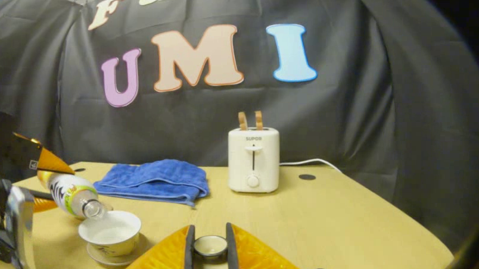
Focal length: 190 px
[request] To slide the white toaster toward the teacup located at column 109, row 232, which way do I push it, left or right, from the camera's view?
[reply] left
[request] From the camera's perspective, is 'to the left of the teacup' a wrong description of where the white toaster is?
[reply] yes
[request] After exchanging the positions of the teacup and the white toaster, would the camera see the white toaster as the more distant of the two?
[reply] no
[request] Lowering the maximum range of a depth filter until one of the teacup or the white toaster is dropped, which goes first?
[reply] the white toaster
